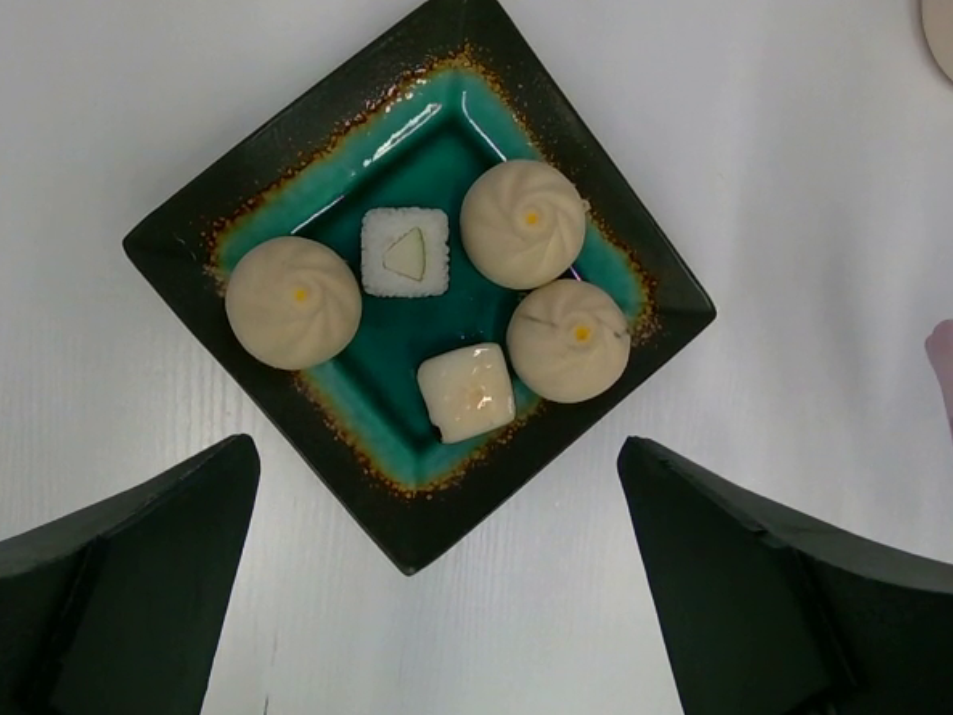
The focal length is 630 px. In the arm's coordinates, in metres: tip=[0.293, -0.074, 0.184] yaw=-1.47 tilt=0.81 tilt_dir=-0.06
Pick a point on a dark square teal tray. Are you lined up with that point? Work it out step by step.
Dark square teal tray: pixel (450, 95)
Where the gripper would land, going straight down: (391, 389)
Error right in the picture ~ 0.027 m
Error up in the picture ~ 0.142 m
Picture right, in the arm's axes = (cos(yaw), sin(yaw)) = (cos(-1.47), sin(-1.47)) = (0.101, -0.995)
Picture up, in the arm's axes = (-sin(yaw), cos(yaw)) = (0.995, 0.101)
Move = error right * picture right + error up * picture up = 0.027 * (0.101, -0.995) + 0.142 * (0.995, 0.101) = (0.144, -0.013) m
Target = tip + move = (0.293, -0.074) + (0.144, -0.013) = (0.437, -0.087) m
Length of the move = sqrt(0.144**2 + (-0.013)**2) = 0.145 m
Lined up (within 0.02 m)? 0.145 >= 0.02, so no
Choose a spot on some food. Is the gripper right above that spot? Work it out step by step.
Food: pixel (293, 304)
Where the gripper would land, going straight down: (391, 389)
Error right in the picture ~ -0.044 m
Error up in the picture ~ 0.040 m
Picture right, in the arm's axes = (cos(yaw), sin(yaw)) = (cos(-1.47), sin(-1.47)) = (0.101, -0.995)
Picture up, in the arm's axes = (-sin(yaw), cos(yaw)) = (0.995, 0.101)
Move = error right * picture right + error up * picture up = -0.044 * (0.101, -0.995) + 0.040 * (0.995, 0.101) = (0.035, 0.048) m
Target = tip + move = (0.293, -0.074) + (0.035, 0.048) = (0.328, -0.026) m
Length of the move = sqrt(0.035**2 + 0.048**2) = 0.059 m
Lined up (within 0.02 m)? 0.059 >= 0.02, so no
